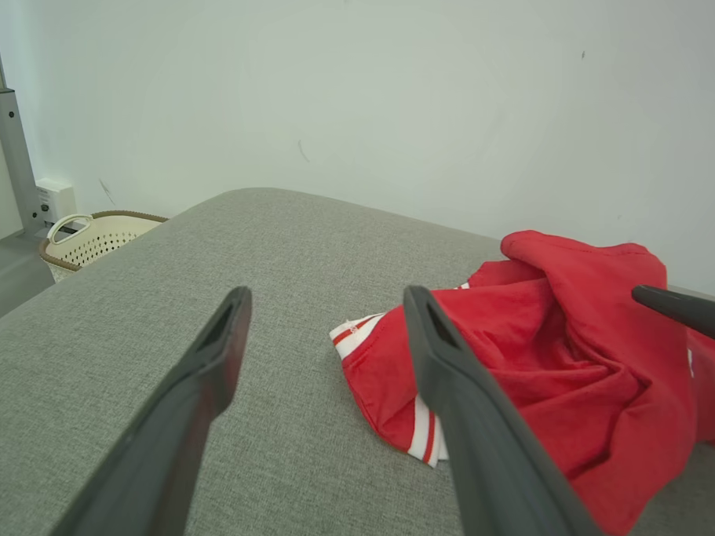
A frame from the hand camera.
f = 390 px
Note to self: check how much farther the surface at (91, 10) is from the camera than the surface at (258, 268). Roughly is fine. 281 millimetres
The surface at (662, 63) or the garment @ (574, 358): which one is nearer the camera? the garment @ (574, 358)
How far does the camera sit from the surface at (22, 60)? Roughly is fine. 656 millimetres
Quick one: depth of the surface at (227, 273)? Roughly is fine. 307 millimetres
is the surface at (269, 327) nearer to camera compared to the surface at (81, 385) no
